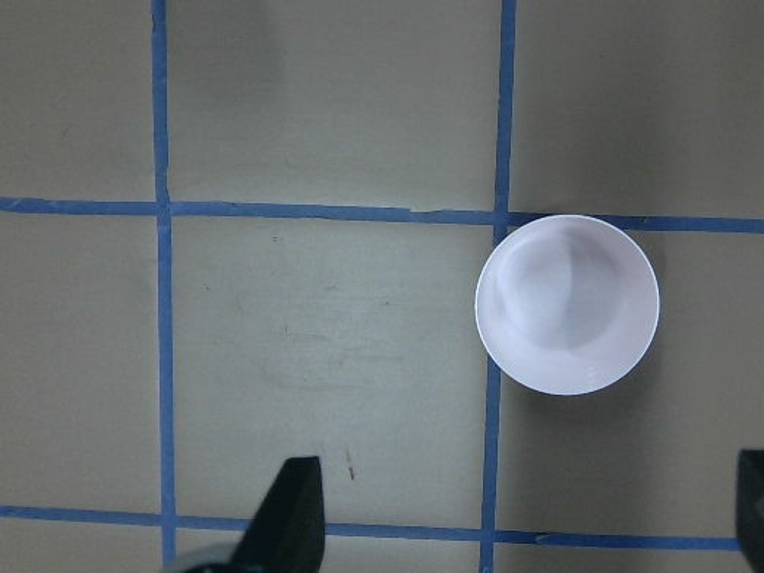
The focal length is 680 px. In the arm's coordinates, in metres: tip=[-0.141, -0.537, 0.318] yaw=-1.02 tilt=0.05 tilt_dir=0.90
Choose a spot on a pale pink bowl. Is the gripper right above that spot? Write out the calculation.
Pale pink bowl: pixel (565, 304)
Where the gripper would land: (501, 277)
Gap right in the picture ≈ 0.045 m
Gap up in the picture ≈ -0.021 m
Picture right, in the arm's axes = (cos(yaw), sin(yaw)) = (cos(-1.02), sin(-1.02)) = (0.523, -0.852)
Picture up, in the arm's axes = (-sin(yaw), cos(yaw)) = (0.852, 0.523)
Move = gap right × picture right + gap up × picture up = 0.045 × (0.523, -0.852) + (-0.021) × (0.852, 0.523) = (0.006, -0.049) m
Goal = tip + move = (-0.141, -0.537) + (0.006, -0.049) = (-0.135, -0.586) m
Distance to move = √(0.006² + (-0.049)²) = 0.049 m
Lined up (within 0.02 m)? 0.049 ≥ 0.02, so no
